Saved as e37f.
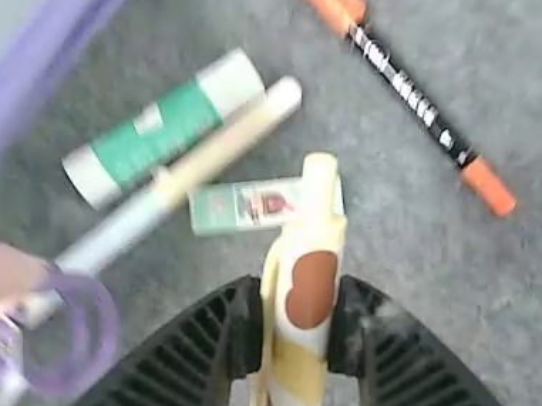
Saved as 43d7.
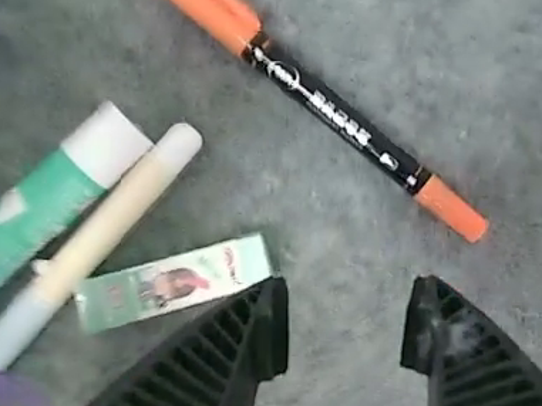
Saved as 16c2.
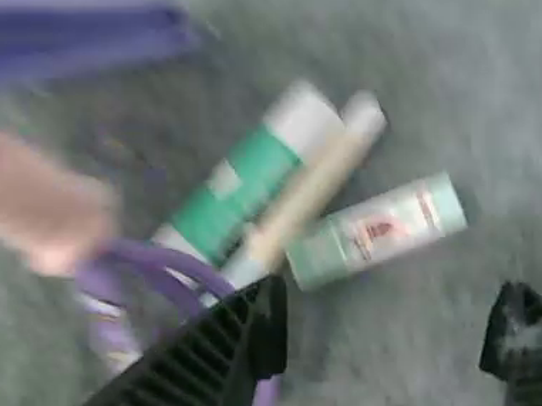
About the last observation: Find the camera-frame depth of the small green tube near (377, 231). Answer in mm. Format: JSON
{"estimate_mm": 204}
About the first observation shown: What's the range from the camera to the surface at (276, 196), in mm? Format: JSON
{"estimate_mm": 248}
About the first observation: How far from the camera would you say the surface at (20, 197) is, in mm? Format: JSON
{"estimate_mm": 266}
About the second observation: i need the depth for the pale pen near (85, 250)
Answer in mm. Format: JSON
{"estimate_mm": 210}
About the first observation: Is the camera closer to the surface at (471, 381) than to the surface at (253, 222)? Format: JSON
{"estimate": true}
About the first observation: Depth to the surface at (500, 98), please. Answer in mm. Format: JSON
{"estimate_mm": 267}
